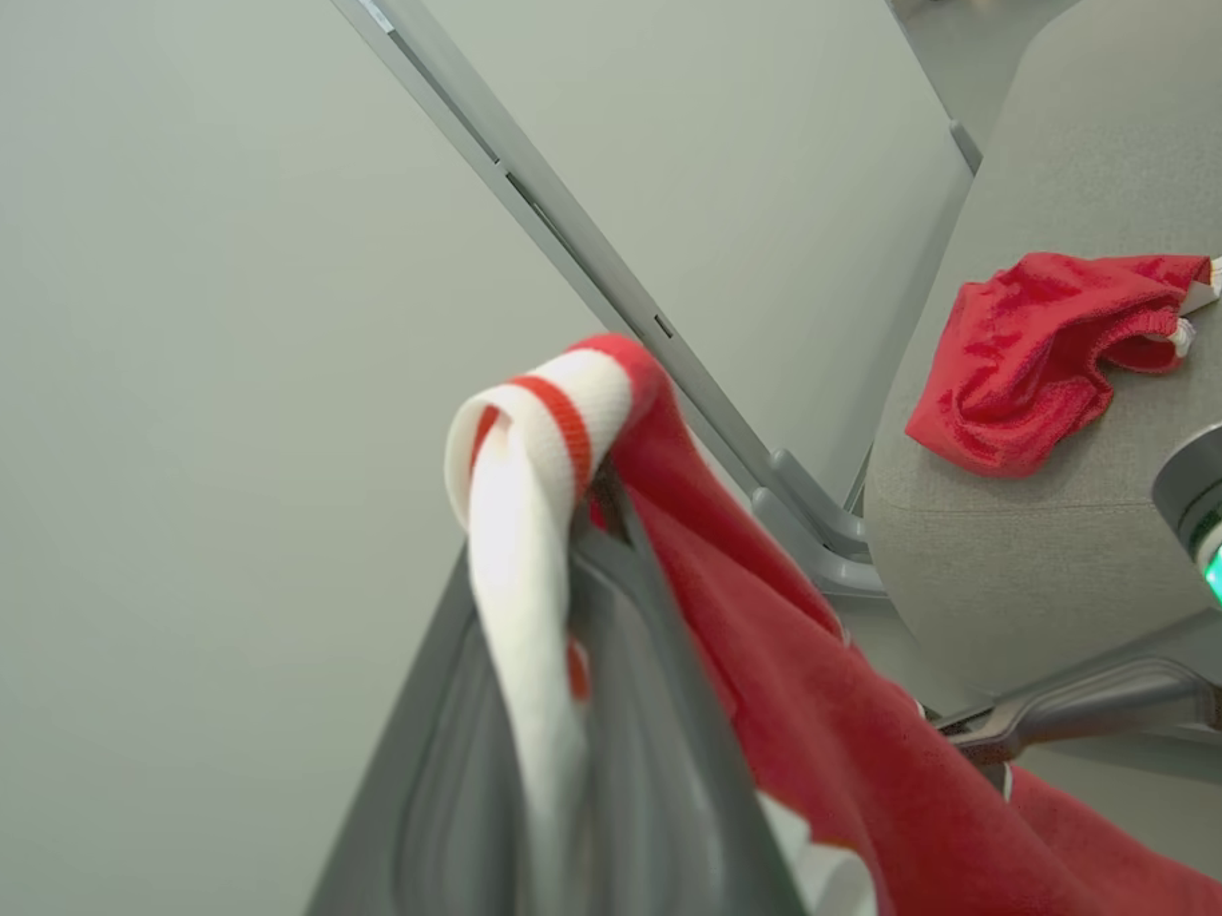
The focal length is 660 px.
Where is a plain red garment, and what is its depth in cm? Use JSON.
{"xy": [1030, 353], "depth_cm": 42.1}
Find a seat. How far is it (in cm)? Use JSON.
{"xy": [1151, 115], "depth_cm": 55.0}
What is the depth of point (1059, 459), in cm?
44.1
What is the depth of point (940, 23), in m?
2.489
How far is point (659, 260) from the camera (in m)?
0.777
